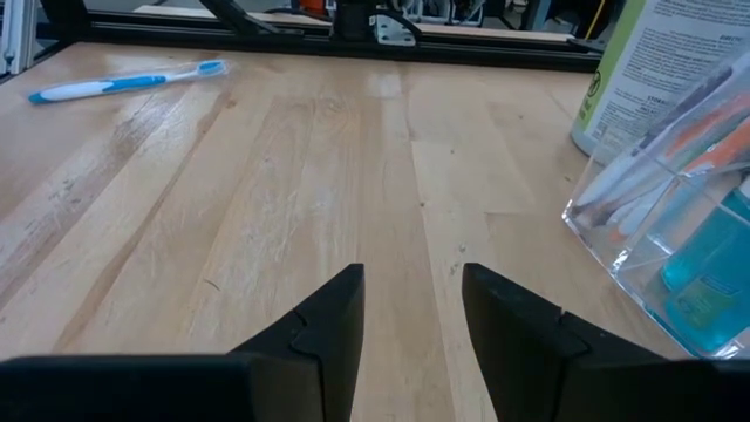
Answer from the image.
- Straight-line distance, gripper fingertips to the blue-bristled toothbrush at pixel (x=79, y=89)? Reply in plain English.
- Right now, the blue-bristled toothbrush at pixel (x=79, y=89) is 434 mm from the gripper tips.
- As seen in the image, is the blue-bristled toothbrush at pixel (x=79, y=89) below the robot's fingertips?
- No.
